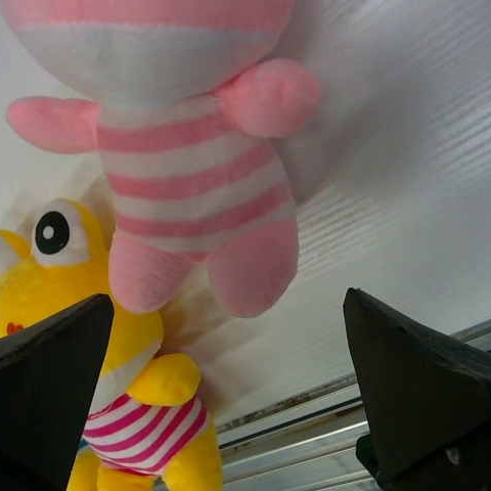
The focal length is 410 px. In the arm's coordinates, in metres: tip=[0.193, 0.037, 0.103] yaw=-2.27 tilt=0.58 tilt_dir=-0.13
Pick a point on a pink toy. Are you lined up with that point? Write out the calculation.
Pink toy: pixel (181, 120)
Going straight down, the gripper lands at: (242, 280)
Gap right in the picture: about -0.021 m
Gap up in the picture: about 0.062 m
Picture right, in the arm's axes = (cos(yaw), sin(yaw)) = (cos(-2.27), sin(-2.27)) = (-0.644, -0.765)
Picture up, in the arm's axes = (-sin(yaw), cos(yaw)) = (0.765, -0.644)
Move = gap right * picture right + gap up * picture up = -0.021 * (-0.644, -0.765) + 0.062 * (0.765, -0.644) = (0.061, -0.024) m
Target = tip + move = (0.193, 0.037) + (0.061, -0.024) = (0.254, 0.013) m
Length of the move = sqrt(0.061^2 + (-0.024)^2) = 0.066 m
Lined up (within 0.02 m)? 0.066 >= 0.02, so no
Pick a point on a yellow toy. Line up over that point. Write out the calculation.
Yellow toy: pixel (149, 430)
Going straight down, the gripper lands at: (242, 280)
Gap right in the picture: about -0.064 m
Gap up in the picture: about -0.115 m
Picture right, in the arm's axes = (cos(yaw), sin(yaw)) = (cos(-2.27), sin(-2.27)) = (-0.644, -0.765)
Picture up, in the arm's axes = (-sin(yaw), cos(yaw)) = (0.765, -0.644)
Move = gap right * picture right + gap up * picture up = -0.064 * (-0.644, -0.765) + (-0.115) * (0.765, -0.644) = (-0.047, 0.123) m
Target = tip + move = (0.193, 0.037) + (-0.047, 0.123) = (0.146, 0.160) m
Length of the move = sqrt((-0.047)^2 + 0.123^2) = 0.132 m
Lined up before moving (within 0.02 m)? 0.132 >= 0.02, so no
